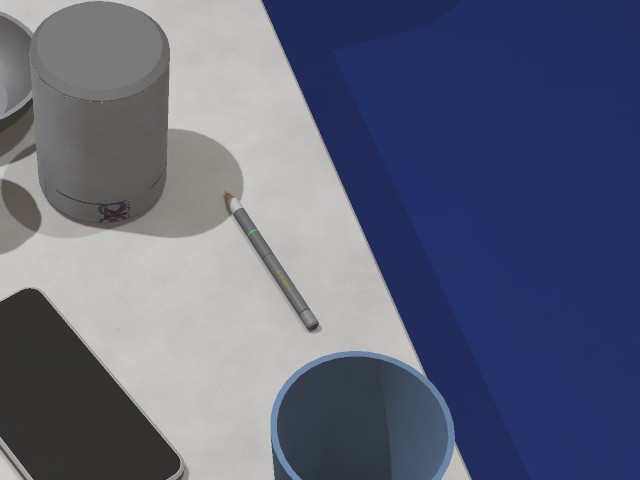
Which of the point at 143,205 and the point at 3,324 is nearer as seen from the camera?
the point at 3,324

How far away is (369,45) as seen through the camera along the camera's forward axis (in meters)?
1.888

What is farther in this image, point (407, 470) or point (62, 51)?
point (62, 51)

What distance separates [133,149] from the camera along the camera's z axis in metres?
0.827

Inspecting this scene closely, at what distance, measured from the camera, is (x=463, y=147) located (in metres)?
1.798

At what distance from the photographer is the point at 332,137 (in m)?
1.788

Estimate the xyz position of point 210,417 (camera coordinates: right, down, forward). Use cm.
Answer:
(-5.8, 9.3, 80.1)

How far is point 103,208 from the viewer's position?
2.812 feet

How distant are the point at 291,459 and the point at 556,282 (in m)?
0.993

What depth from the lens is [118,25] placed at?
32.17 inches

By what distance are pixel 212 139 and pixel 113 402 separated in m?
0.199

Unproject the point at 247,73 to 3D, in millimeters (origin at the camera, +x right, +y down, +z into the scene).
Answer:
(-46, -105, 957)

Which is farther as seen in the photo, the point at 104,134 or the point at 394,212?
the point at 394,212

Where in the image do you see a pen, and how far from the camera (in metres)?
(271, 262), 0.859 metres

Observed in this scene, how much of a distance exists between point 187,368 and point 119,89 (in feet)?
0.503

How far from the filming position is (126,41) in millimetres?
810

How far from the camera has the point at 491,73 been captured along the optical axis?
1.879 metres

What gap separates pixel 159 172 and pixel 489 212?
92.0cm
